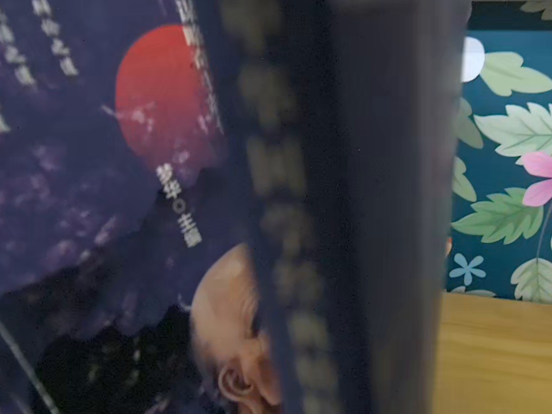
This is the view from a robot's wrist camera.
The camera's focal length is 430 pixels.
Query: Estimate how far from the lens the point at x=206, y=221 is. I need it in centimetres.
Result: around 12.0 centimetres
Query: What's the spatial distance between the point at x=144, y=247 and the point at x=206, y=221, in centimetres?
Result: around 1.7 centimetres
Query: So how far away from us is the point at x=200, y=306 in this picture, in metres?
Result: around 0.118 metres
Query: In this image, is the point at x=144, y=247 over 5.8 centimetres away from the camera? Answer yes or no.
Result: yes
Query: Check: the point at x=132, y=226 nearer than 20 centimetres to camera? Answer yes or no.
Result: yes
